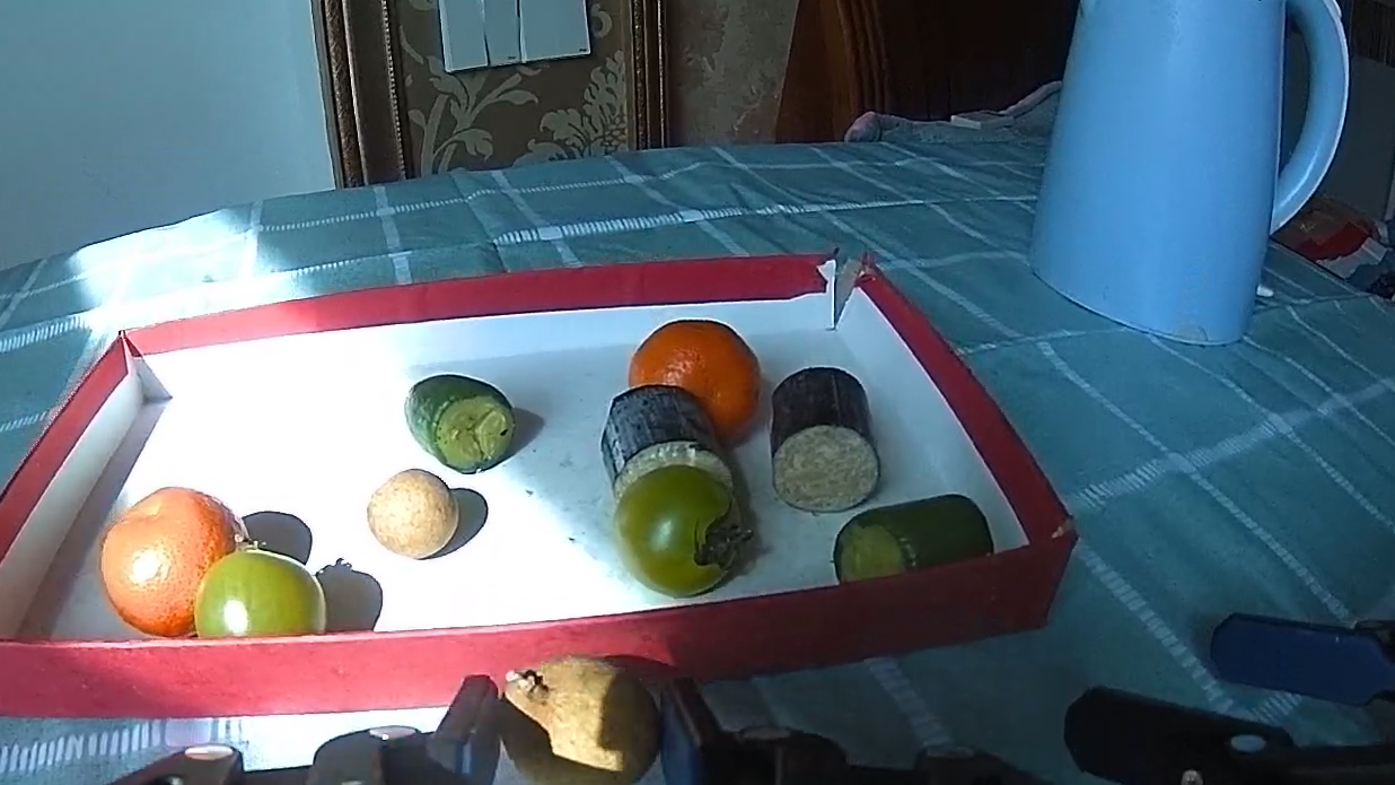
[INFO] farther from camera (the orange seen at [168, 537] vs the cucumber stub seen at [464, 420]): The cucumber stub
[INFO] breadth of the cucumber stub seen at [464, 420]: 3.5 cm
